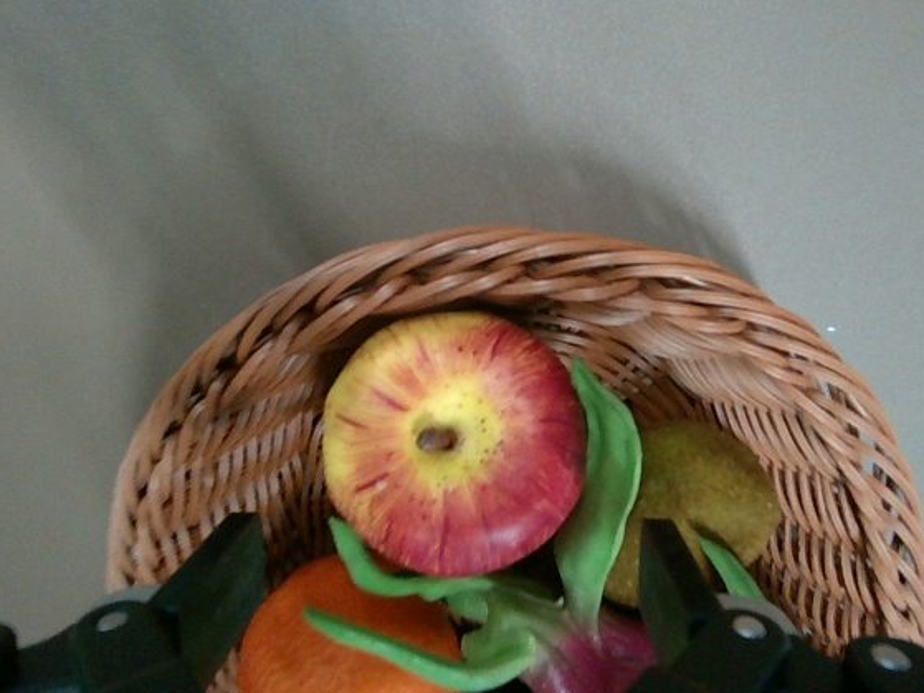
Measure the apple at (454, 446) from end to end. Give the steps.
Actual size ≈ 6.6 cm
Edge pixels: (454, 311), (454, 576)
Apparent size = 576 − 311 = 265 px
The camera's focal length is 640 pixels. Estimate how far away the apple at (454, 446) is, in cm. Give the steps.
Distance = focal length × actual size ÷ apparent size = 640 × 6.6 ÷ 265 = 15.9 cm
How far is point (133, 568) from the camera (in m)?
0.182
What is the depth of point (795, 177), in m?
0.211
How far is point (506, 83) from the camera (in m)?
0.202
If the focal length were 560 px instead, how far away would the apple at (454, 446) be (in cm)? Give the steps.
Distance = focal length × actual size ÷ apparent size = 560 × 6.6 ÷ 265 = 13.9 cm
